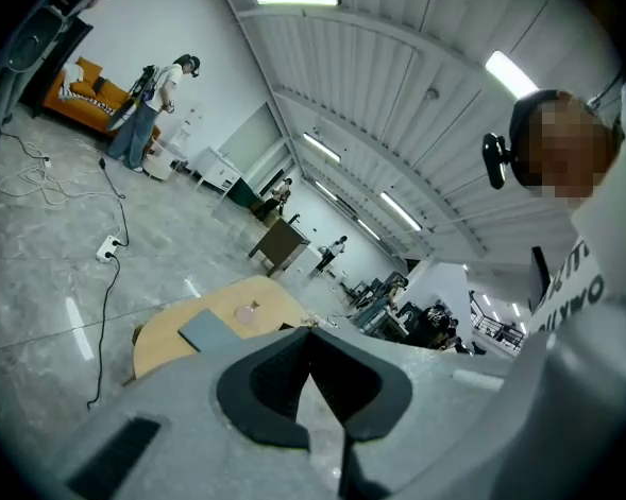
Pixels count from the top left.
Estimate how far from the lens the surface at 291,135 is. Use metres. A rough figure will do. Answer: 4.40
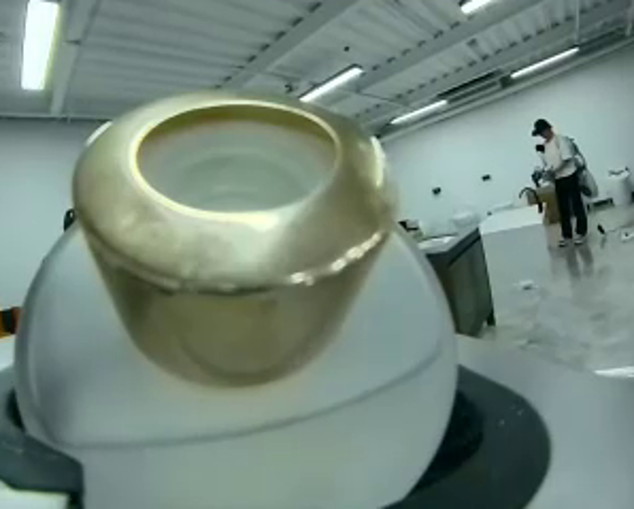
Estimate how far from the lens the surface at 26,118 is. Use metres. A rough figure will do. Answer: 2.43
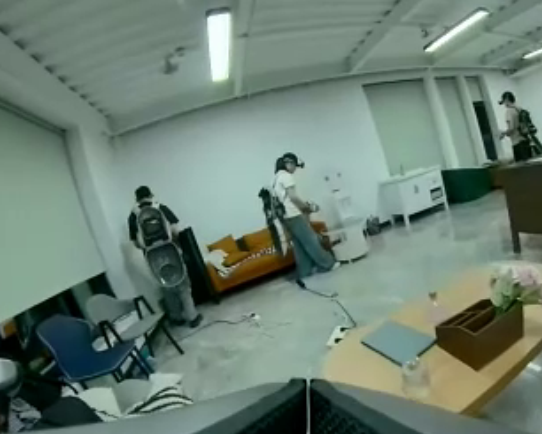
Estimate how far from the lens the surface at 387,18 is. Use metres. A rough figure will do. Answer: 2.93
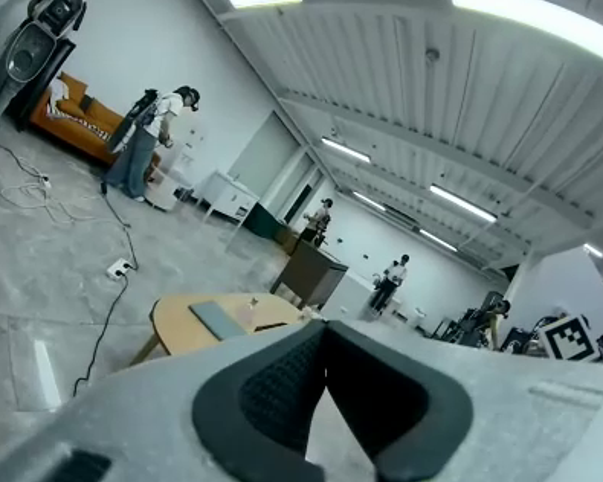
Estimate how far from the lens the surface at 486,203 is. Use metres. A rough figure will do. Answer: 3.21
